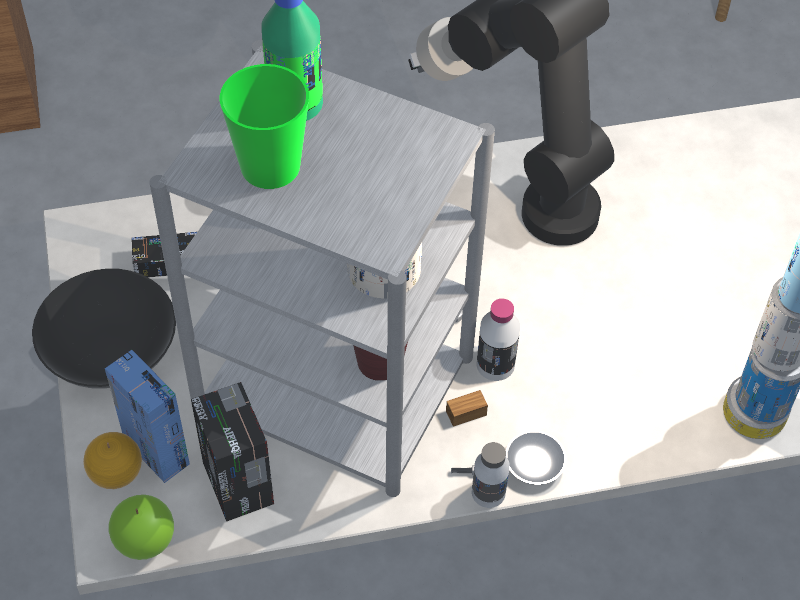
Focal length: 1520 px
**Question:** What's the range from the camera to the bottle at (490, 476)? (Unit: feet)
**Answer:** Around 6.1 ft.

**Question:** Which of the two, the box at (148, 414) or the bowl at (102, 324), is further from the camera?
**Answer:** The bowl.

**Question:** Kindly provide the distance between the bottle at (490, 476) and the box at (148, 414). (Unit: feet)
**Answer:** Around 1.4 ft.

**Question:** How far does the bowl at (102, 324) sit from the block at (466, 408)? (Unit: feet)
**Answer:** Around 1.7 ft.

